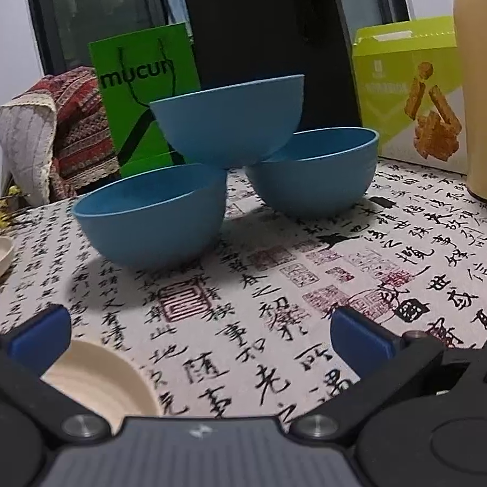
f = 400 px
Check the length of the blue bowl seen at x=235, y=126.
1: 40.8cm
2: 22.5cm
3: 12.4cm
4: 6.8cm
3
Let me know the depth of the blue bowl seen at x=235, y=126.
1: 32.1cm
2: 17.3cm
1
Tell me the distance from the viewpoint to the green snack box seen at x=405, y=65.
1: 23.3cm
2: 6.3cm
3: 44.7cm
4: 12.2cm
3
